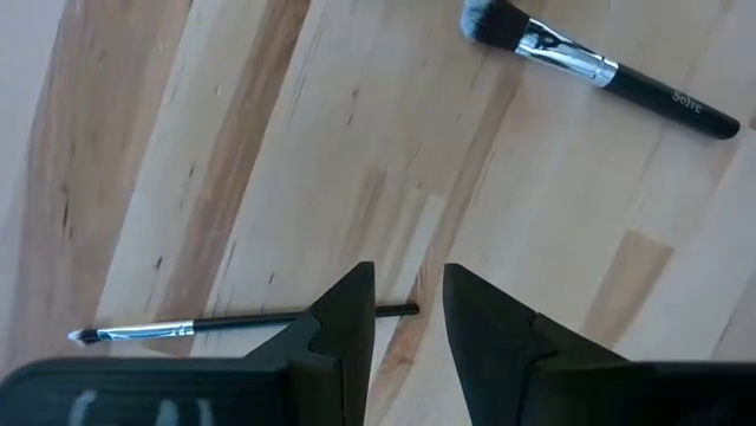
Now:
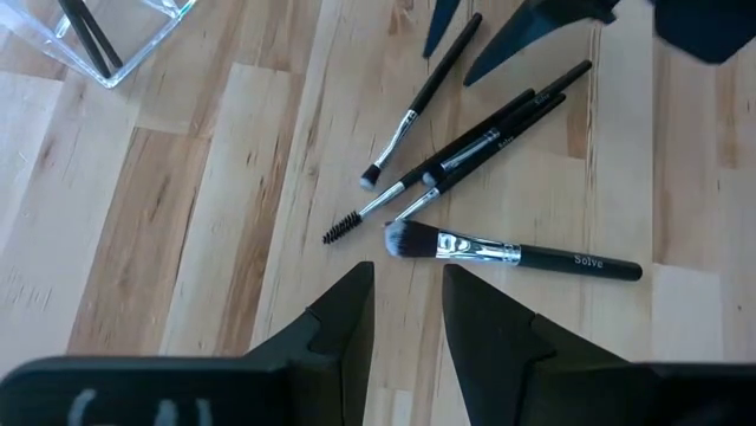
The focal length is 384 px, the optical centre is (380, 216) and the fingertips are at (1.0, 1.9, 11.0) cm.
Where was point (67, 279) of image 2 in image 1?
out of view
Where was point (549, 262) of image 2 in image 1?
[641, 92]
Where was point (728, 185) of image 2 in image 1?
out of view
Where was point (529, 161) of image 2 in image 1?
out of view
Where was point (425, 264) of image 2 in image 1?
[499, 58]
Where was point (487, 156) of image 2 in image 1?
out of view
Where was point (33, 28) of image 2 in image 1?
out of view
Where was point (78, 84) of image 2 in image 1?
out of view
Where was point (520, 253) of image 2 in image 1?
[614, 73]
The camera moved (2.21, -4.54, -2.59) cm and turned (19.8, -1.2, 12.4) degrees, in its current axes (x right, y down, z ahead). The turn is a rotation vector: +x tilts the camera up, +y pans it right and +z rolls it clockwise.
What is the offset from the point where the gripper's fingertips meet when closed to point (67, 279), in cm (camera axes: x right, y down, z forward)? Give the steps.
Match in image 1: out of view, so can't triangulate
Depth by eye ~ 19.4 cm
Right of the camera ~ -16.0 cm
Down from the camera ~ 3.3 cm
Offset = (right, down, depth) - fingertips = (-16.0, 3.3, 19.4) - (1.0, 1.9, 11.0) = (-17.0, 1.4, 8.4) cm
Would the fingertips close on that exact spot? no
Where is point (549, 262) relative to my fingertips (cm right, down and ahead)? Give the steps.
Match in image 1: (641, 92)
Lens distortion: small
Without the rotation = (641, 92) rotated by (-19.8, 1.2, -12.4) degrees = (617, 177)
Parallax in y = 177 - 262 = -85 px
Pixels from centre = 177 - 216 = -39 px
Depth = (focal length * move down - pixels from centre * move ahead) / parallax = (384 * (-4.54) - (-39) * (-2.59)) / (-85) = (-1743.36 - 101.01) / (-85) = -1844.37 / (-85) = 21.7 cm
Right of the camera = (x - centre x) * depth / focal length = (549 - 380) * 21.7 / 384 = 9.6 cm
Down from the camera = (y - centre y) * depth / focal length = (262 - 216) * 21.7 / 384 = 2.6 cm
Offset = (right, down, depth) - fingertips = (9.6, 2.6, 21.7) - (1.0, 1.9, 11.0) = (8.6, 0.7, 10.7) cm
Would the fingertips close on that exact spot? no
